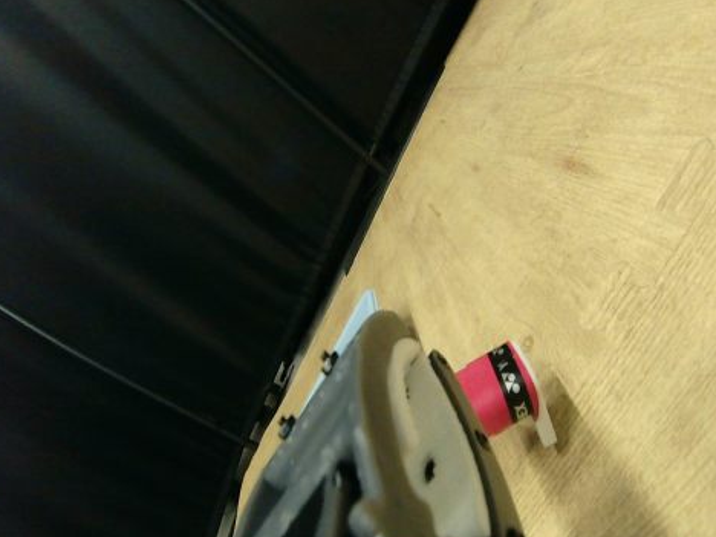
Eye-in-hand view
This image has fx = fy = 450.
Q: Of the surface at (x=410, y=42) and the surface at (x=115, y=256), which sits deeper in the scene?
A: The surface at (x=115, y=256).
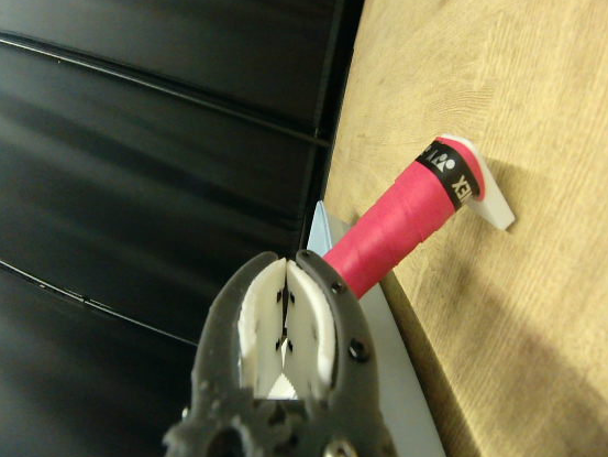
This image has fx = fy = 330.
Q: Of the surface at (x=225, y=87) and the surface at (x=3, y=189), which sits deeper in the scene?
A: The surface at (x=3, y=189).
